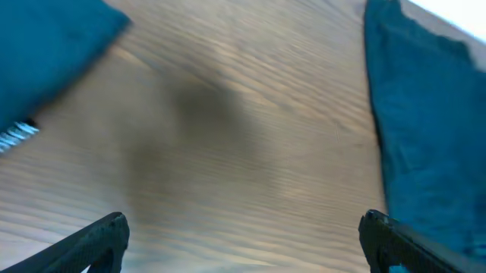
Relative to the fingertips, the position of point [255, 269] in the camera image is lower.
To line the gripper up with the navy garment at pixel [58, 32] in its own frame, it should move 15.0 cm to the left and 6.1 cm up.
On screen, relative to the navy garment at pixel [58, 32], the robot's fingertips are lower.
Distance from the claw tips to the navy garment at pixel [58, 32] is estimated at 21.6 cm.
